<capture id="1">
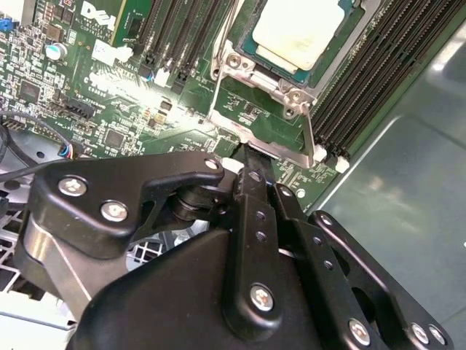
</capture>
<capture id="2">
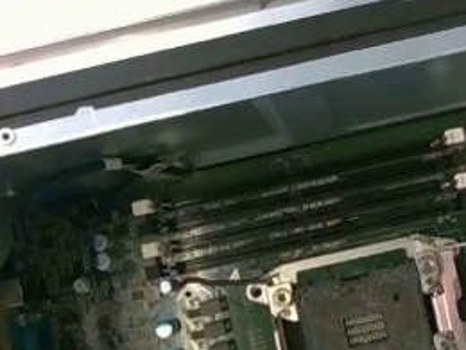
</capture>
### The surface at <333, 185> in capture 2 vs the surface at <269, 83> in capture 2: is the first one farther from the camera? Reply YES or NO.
YES

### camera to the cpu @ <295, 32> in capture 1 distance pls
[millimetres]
166 millimetres

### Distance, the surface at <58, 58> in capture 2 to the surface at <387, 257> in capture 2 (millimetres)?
200 millimetres

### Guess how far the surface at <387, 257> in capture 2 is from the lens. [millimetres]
328 millimetres

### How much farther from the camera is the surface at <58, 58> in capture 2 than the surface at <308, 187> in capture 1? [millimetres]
159 millimetres

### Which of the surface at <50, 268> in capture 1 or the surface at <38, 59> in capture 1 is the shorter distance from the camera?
The surface at <50, 268> in capture 1

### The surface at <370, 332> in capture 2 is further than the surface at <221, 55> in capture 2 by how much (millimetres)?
126 millimetres

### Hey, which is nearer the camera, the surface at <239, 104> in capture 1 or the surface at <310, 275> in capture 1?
The surface at <310, 275> in capture 1

